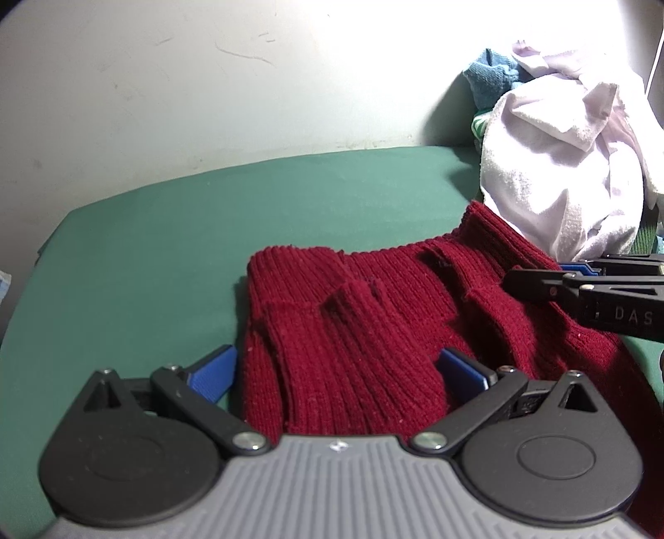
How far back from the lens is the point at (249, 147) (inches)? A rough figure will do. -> 13
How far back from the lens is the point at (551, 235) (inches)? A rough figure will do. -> 8
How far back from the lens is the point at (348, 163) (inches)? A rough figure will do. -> 14
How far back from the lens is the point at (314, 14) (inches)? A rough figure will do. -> 10
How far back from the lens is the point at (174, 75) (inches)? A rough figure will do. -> 10
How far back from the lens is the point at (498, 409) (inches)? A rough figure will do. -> 3
